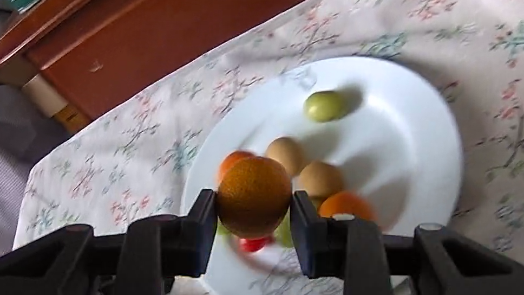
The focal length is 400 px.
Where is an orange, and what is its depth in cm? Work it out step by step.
Position in the image: (255, 191)
Opposite edges: (235, 234), (272, 160)
Span in the image = √((272 - 235)² + (234 - 160)²) = 83 px
Physical span ≈ 2.9 cm
Depth = focal length × physical span / span in the image = 400 × 2.9 / 83 = 14.0 cm
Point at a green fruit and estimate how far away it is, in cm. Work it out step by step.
Position in the image: (324, 106)
Opposite edges: (304, 110), (345, 101)
Span in the image = √((345 - 304)² + (110 - 101)²) = 42 px
Physical span ≈ 3.1 cm
Depth = focal length × physical span / span in the image = 400 × 3.1 / 42 = 29.5 cm
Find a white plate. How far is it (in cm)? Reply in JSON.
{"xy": [396, 150], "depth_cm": 25.1}
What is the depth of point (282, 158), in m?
0.269
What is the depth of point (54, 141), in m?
0.637
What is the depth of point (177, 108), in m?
0.404
